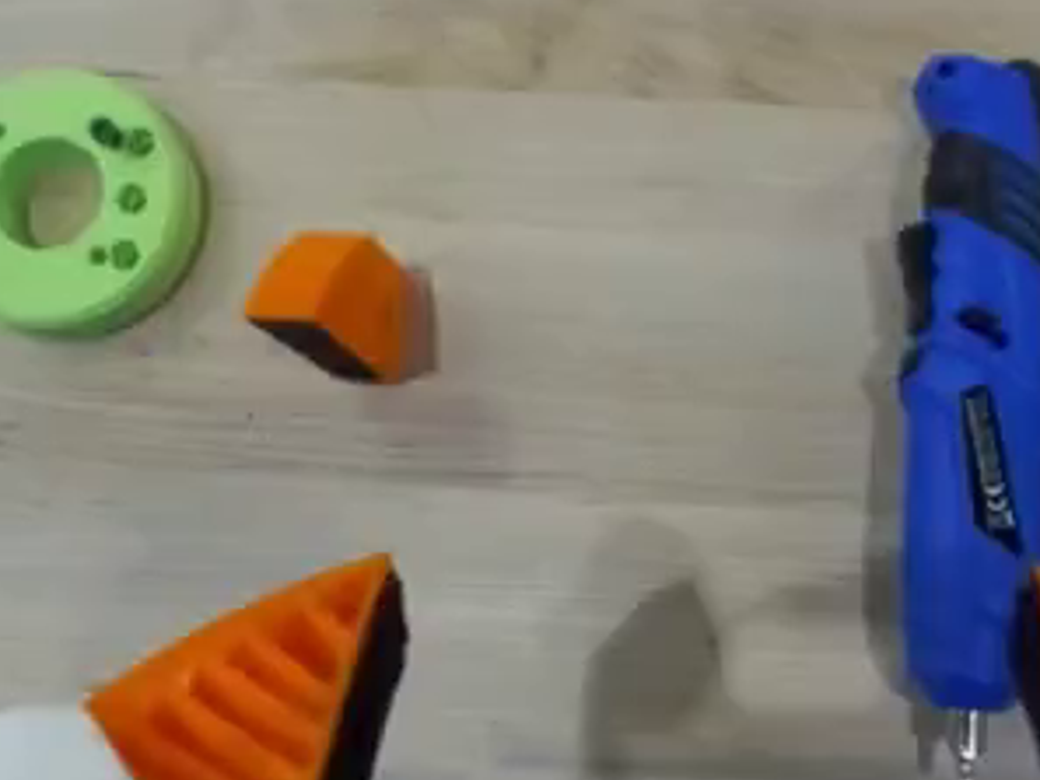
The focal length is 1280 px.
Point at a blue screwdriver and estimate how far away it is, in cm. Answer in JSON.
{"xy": [989, 253], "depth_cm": 38.8}
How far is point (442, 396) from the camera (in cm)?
43.0
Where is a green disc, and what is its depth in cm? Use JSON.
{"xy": [61, 131], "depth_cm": 42.2}
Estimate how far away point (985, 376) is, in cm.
38.2
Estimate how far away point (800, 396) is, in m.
0.42
